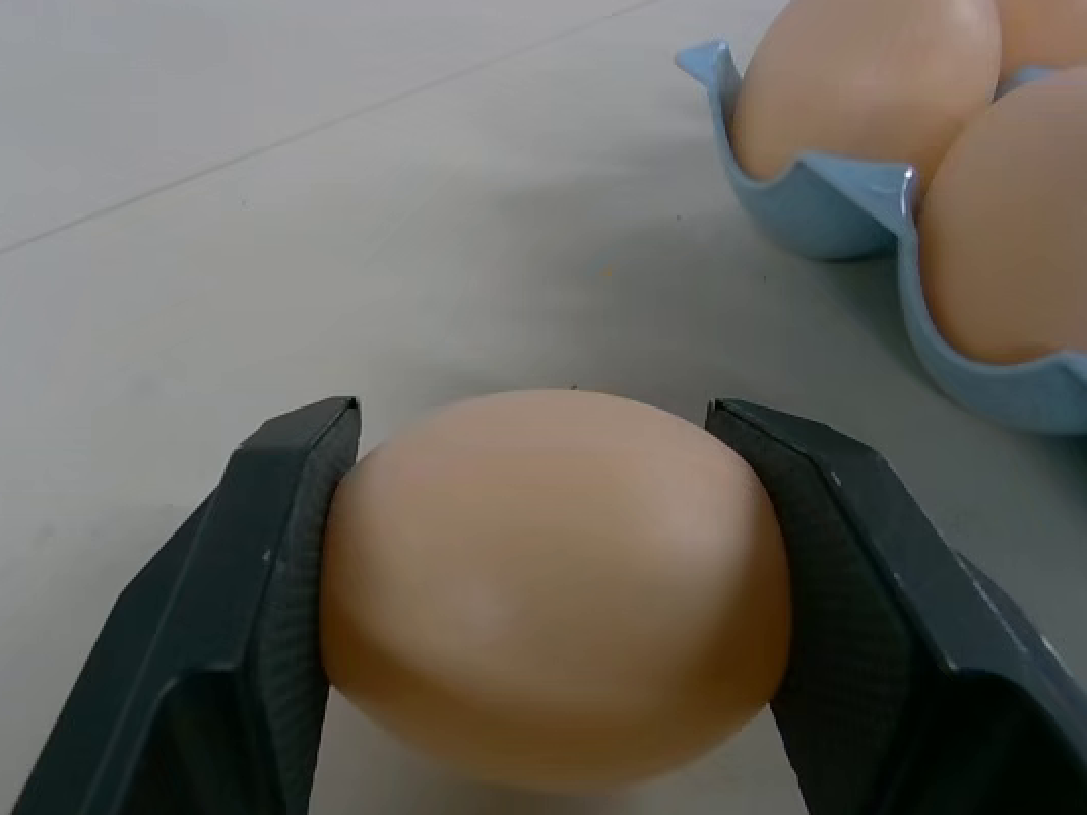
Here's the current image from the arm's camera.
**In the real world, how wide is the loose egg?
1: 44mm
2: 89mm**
1: 44mm

